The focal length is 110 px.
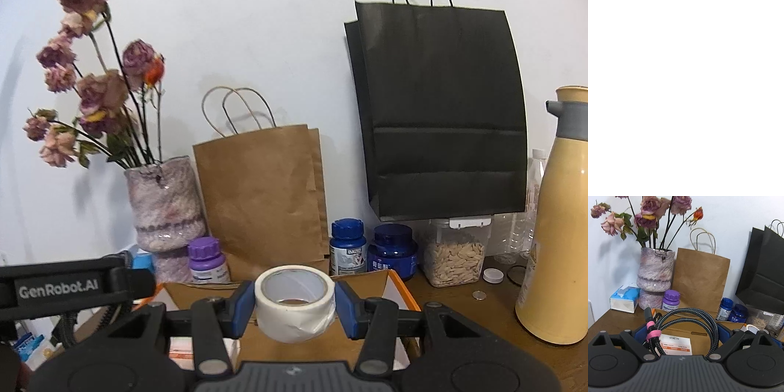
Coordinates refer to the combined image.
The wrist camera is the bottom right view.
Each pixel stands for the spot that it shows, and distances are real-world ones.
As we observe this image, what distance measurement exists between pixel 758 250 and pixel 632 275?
1.819ft

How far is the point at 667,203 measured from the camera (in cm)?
21.5

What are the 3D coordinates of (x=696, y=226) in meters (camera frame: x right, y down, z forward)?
(0.042, -0.273, 0.397)

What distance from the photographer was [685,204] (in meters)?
0.218

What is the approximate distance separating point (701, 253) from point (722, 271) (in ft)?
0.334

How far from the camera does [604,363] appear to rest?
0.133 ft

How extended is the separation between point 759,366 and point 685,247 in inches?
17.96

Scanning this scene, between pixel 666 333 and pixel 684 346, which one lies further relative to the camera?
pixel 666 333

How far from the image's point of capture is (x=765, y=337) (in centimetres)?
7.4

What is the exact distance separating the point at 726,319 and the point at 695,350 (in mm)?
234

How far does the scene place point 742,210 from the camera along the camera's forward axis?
1.131ft

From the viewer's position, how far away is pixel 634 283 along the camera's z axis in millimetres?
467

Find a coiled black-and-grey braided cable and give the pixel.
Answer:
[698,316]

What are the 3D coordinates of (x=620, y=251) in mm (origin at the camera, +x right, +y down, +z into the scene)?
(-317, -210, 449)

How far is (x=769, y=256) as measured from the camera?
0.320m

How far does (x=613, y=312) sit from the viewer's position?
1.172 ft

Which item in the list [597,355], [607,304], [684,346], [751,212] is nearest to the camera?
[597,355]

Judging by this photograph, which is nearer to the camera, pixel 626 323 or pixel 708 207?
pixel 626 323

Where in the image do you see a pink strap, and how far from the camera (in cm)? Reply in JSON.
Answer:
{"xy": [653, 332], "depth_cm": 11.3}
